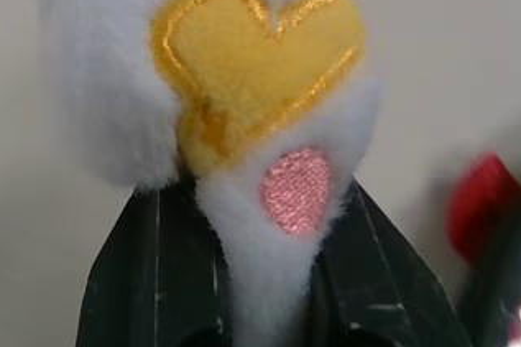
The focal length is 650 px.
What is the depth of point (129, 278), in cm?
6.5
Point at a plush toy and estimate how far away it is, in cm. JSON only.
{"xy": [214, 33], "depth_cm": 7.0}
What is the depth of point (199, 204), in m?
0.072
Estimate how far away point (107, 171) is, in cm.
7.8
